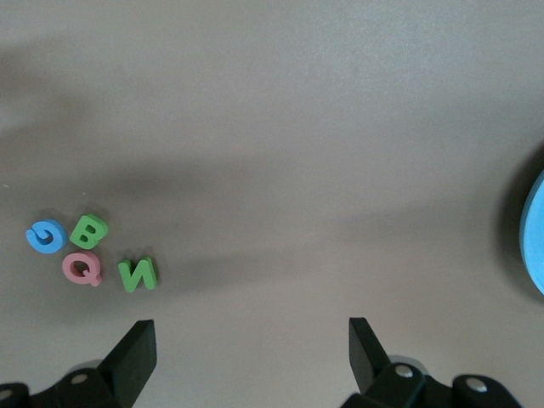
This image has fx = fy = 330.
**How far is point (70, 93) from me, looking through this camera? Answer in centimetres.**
27.4 centimetres.

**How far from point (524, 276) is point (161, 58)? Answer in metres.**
0.396 metres.

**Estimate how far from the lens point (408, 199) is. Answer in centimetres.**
30.2 centimetres.

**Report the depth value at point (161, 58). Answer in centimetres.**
26.8 centimetres.

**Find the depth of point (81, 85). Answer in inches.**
10.7 inches.

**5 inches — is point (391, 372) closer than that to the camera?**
Yes.

